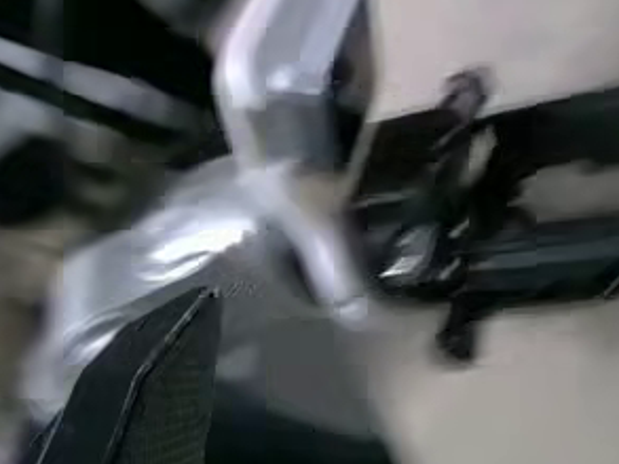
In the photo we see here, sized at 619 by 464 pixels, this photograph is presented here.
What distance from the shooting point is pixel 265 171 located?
21.3 centimetres

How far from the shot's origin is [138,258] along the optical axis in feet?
0.945

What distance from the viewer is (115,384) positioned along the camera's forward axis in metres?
0.081

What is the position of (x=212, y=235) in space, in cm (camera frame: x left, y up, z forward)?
(3.1, -0.1, 27.2)

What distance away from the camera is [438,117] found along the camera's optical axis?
231 millimetres

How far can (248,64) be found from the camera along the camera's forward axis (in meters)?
0.191

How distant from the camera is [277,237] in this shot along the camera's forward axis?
259mm

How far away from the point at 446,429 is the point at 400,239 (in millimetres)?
107

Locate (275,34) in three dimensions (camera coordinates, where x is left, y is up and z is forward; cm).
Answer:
(0.8, 4.6, 19.3)

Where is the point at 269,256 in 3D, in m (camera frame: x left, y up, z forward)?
(0.012, -0.007, 0.264)

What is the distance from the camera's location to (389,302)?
23.0 centimetres

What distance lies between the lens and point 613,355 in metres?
0.243

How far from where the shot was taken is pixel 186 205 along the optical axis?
28.3 cm
